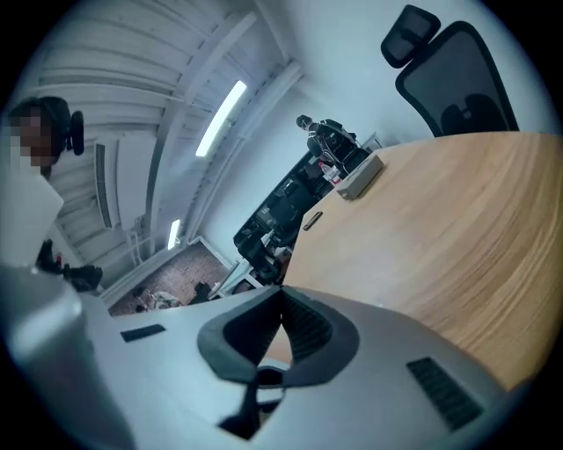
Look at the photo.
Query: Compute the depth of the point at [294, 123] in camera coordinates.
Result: 2.46 m
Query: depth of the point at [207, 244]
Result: 4.56 m
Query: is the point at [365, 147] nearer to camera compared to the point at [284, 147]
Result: yes
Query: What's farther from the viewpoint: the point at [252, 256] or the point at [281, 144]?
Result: the point at [281, 144]
